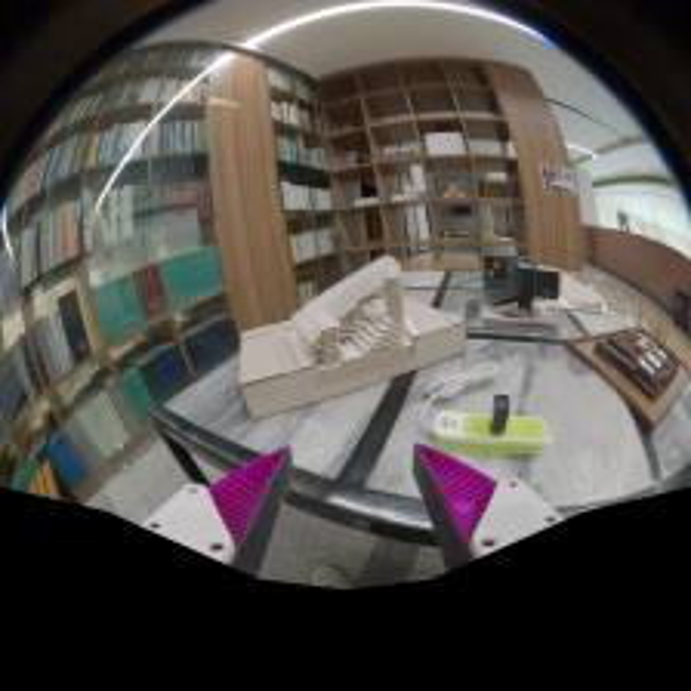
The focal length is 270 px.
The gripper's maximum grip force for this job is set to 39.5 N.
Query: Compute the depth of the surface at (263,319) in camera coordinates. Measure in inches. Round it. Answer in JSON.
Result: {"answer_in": 79}
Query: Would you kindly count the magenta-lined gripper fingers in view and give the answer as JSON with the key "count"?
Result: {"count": 2}
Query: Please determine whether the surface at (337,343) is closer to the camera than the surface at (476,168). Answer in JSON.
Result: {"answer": true}
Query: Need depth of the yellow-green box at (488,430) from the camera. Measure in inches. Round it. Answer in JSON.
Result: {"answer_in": 14}
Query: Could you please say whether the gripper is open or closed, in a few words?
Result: The gripper is open.
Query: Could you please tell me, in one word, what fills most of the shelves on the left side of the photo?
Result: Books
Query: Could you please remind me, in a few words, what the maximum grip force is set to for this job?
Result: 39.5 N
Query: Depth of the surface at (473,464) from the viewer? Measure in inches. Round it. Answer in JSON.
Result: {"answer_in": 14}
